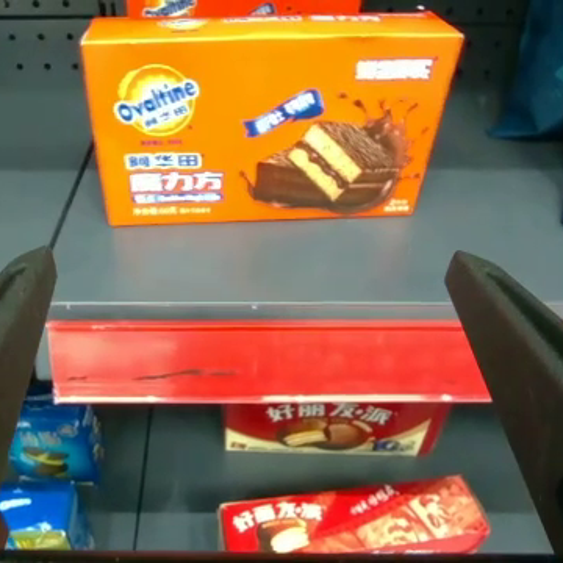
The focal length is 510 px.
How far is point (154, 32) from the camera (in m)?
0.283
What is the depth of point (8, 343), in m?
0.094
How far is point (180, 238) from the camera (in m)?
0.308
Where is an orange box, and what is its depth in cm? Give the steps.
Location: (263, 114)
Opposite edges: (92, 122), (440, 115)
Size in the image = sqrt((440 - 92)^2 + (122 - 115)^2) = 348 px
Physical size: about 21.2 cm
Distance = focal length * physical size / size in the image = 510 * 21.2 / 348 = 31.1 cm
